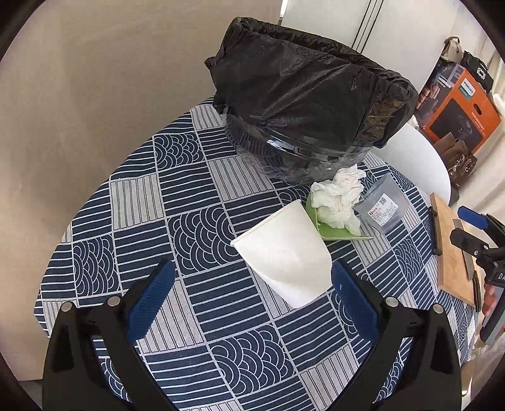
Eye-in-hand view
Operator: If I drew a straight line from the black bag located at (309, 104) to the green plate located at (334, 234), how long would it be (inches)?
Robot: Approximately 5.9 inches.
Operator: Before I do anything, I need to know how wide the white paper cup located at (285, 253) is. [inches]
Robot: Approximately 2.7 inches.
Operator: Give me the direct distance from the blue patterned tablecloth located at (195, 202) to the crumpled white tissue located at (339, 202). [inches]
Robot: Approximately 6.8 inches.
